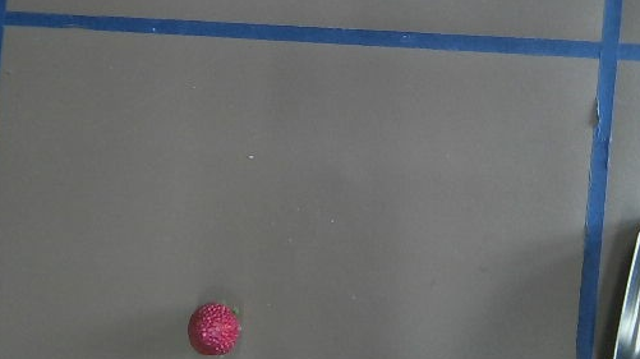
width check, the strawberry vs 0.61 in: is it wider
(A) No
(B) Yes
B
